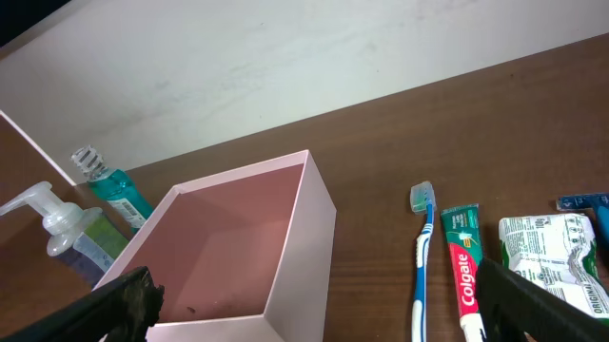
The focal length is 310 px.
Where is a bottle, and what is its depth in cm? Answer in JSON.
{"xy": [110, 183], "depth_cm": 41.8}
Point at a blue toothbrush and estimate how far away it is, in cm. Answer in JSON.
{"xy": [422, 191], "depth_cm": 33.1}
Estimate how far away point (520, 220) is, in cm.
23.7
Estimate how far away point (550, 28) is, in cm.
48.1
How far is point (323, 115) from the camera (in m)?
0.64
